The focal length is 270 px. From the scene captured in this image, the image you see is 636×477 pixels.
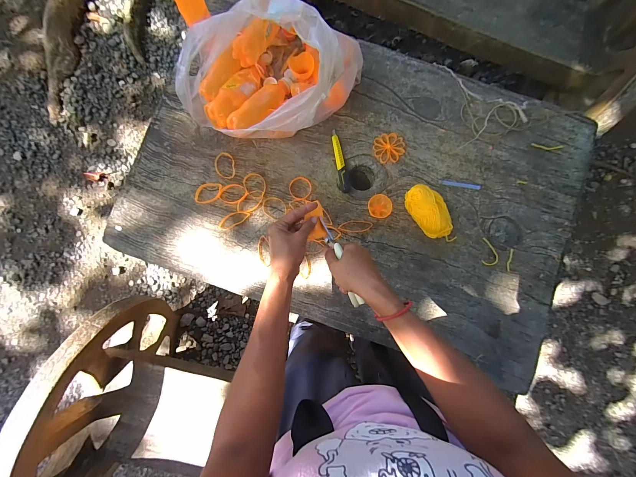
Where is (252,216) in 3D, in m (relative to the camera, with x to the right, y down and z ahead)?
(-0.137, -0.045, 0.565)

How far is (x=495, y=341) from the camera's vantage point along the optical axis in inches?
21.63

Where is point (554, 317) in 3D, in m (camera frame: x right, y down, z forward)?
(1.122, 0.373, 1.280)

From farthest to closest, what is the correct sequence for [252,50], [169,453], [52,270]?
[52,270] > [169,453] > [252,50]

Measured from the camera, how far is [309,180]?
572 mm

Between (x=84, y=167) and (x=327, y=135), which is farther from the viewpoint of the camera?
(x=84, y=167)

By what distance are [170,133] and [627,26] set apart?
133.3 centimetres

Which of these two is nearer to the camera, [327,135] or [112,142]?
[327,135]

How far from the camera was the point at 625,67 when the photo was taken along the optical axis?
745 mm

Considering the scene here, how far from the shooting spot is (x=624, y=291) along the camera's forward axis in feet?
4.217

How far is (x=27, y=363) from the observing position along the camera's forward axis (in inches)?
50.93

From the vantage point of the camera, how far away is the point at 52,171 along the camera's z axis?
133.0cm

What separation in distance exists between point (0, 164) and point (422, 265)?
6.502 feet

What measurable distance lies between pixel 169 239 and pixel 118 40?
4.661 feet

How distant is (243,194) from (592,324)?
1.687 m

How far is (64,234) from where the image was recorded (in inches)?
52.13

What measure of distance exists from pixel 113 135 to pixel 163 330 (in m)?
0.983

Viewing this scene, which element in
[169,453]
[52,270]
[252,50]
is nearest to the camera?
[252,50]

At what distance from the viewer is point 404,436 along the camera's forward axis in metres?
0.260

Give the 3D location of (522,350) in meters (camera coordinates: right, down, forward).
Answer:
(0.415, 0.227, 0.548)

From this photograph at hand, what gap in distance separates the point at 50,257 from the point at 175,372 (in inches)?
39.04

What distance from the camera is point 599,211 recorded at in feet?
4.231

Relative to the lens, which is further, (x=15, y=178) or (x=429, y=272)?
(x=15, y=178)
